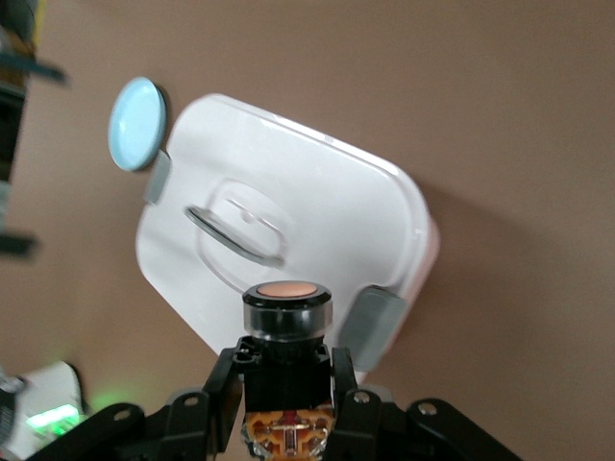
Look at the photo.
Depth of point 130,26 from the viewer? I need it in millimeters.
It's roughly 832 millimeters from the lens.
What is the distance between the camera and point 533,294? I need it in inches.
Close to 13.9 inches.
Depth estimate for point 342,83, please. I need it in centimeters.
Depth: 49.6 centimeters.
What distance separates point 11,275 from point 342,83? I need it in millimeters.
It comes to 1182 millimeters.
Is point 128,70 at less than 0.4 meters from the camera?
nope
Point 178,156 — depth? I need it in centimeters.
About 42.8 centimeters from the camera.
